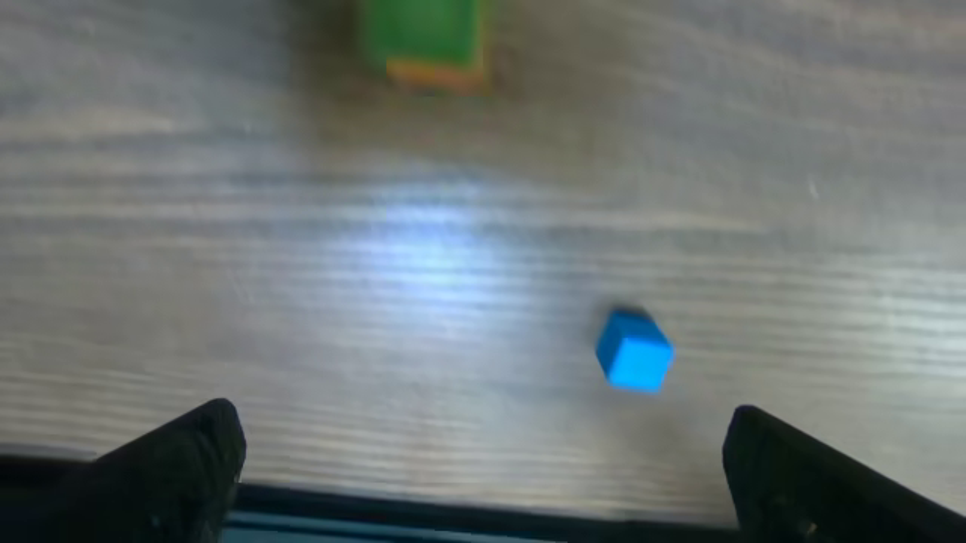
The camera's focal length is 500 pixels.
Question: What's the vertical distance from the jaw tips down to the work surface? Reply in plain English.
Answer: The drop is 142 mm.

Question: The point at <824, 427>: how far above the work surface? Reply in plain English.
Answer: It's 0 mm up.

